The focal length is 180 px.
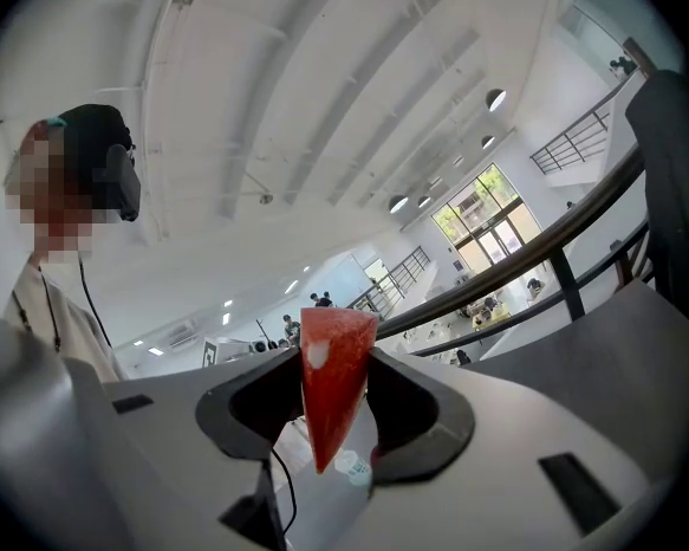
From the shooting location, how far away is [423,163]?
5.320m

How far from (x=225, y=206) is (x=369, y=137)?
325.2 cm

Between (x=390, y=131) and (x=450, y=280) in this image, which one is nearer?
(x=390, y=131)

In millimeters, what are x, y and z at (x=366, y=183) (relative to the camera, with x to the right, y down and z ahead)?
(654, -2566, 4669)

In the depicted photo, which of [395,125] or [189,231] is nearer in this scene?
[189,231]

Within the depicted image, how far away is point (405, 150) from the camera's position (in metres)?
4.202

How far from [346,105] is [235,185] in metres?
2.143

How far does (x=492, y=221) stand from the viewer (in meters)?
5.627

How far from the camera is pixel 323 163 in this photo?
3.235 m

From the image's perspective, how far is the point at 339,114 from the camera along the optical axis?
2.266 m

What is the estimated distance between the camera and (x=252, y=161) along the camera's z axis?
218.9 cm

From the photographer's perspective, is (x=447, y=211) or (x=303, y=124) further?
(x=447, y=211)

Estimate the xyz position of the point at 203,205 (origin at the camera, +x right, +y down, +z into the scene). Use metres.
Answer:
(-2.153, -1.067, 2.178)

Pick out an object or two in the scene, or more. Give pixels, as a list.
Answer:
- red watermelon slice [336, 368]
- little round sticker [353, 471]

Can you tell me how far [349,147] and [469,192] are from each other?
5.423 meters

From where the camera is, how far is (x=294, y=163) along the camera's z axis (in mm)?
2812

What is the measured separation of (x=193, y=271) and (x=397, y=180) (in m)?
6.032

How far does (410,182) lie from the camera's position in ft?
19.856
